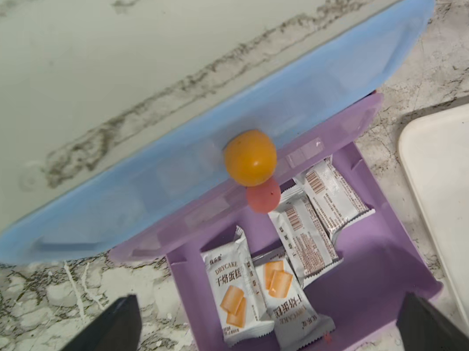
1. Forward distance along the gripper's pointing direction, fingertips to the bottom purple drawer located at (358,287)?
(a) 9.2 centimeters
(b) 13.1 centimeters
b
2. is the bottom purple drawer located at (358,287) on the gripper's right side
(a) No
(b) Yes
b
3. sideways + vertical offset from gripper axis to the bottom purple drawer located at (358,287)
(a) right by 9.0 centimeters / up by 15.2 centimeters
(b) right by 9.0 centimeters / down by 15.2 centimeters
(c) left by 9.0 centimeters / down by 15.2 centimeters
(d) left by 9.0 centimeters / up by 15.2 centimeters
b
